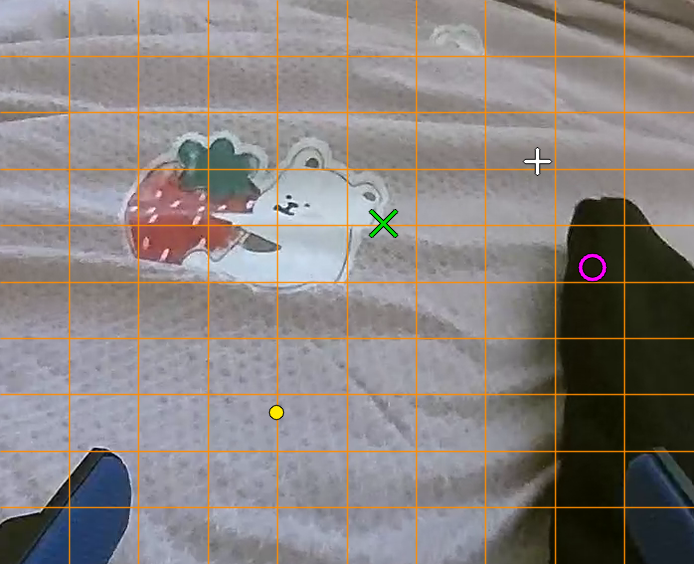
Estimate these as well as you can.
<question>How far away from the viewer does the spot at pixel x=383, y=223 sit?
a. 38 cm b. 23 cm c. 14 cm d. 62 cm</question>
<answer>b.</answer>
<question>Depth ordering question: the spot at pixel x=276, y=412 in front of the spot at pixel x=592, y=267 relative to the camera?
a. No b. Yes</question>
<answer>b.</answer>
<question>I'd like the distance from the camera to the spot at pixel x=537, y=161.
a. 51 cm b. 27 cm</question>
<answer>b.</answer>
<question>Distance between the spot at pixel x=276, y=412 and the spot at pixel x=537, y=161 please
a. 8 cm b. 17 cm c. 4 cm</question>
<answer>b.</answer>
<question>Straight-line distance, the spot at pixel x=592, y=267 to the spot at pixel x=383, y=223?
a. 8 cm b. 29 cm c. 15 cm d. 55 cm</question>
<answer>a.</answer>
